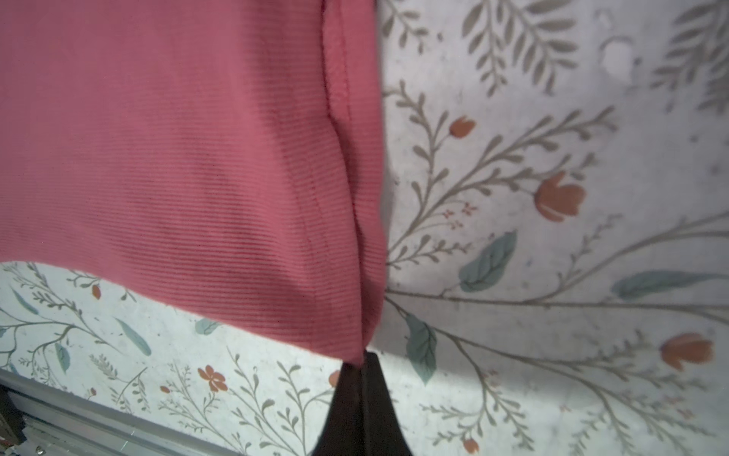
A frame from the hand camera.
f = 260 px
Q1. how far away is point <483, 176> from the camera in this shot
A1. 7.5 centimeters

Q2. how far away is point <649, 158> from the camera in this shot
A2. 6.4 centimeters

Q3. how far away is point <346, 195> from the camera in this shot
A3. 8.2 centimeters

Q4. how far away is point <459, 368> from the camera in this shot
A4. 9.7 centimeters

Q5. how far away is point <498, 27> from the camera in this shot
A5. 6.4 centimeters

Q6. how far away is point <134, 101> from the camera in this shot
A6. 8.7 centimeters

